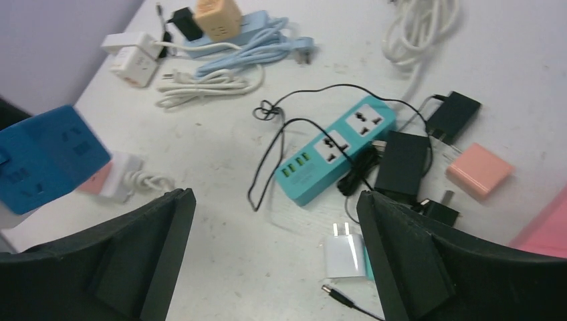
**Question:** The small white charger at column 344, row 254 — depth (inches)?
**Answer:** About 11.8 inches.

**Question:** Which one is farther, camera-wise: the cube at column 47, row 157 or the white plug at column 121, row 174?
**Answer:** It's the white plug.

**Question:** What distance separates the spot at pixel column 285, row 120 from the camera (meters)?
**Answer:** About 0.427 meters.

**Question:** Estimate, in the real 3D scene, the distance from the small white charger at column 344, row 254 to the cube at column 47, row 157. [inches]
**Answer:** Somewhere around 10.7 inches.

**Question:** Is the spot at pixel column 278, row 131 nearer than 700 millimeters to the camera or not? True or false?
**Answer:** true

